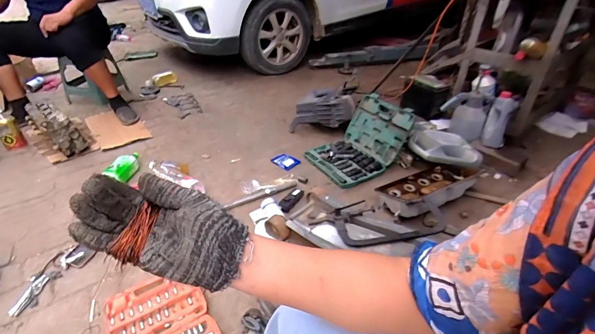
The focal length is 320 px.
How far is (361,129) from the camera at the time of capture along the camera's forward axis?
1595 mm

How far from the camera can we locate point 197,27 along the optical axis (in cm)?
210.8

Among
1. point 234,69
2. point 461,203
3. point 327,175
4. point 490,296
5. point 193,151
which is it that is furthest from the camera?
point 234,69

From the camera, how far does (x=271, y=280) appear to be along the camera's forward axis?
1.050 feet

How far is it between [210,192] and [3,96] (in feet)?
4.690

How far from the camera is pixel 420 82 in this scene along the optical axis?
182.7 cm

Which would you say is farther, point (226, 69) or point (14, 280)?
point (226, 69)

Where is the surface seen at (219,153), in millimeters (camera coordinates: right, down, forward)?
(-388, -65, 1561)

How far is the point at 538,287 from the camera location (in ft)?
0.841

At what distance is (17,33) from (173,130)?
93.7 cm

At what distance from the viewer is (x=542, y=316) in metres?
0.249

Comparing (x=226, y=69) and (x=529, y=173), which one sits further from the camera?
(x=226, y=69)

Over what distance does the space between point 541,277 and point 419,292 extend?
117 mm

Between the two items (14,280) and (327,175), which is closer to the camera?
(14,280)

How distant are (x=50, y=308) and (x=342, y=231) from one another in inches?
35.02

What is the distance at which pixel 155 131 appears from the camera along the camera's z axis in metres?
1.718

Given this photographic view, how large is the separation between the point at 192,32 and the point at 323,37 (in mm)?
1064

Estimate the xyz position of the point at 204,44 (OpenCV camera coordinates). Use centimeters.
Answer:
(-63.8, -83.4, 214.0)

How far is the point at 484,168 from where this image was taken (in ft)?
4.741

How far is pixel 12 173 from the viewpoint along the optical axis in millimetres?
1427

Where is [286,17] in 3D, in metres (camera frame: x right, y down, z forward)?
(-0.085, -1.081, 2.295)

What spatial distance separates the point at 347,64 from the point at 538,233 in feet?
8.180

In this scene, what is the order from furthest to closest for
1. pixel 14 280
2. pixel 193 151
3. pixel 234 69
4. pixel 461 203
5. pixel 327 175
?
pixel 234 69 > pixel 193 151 > pixel 327 175 > pixel 461 203 > pixel 14 280
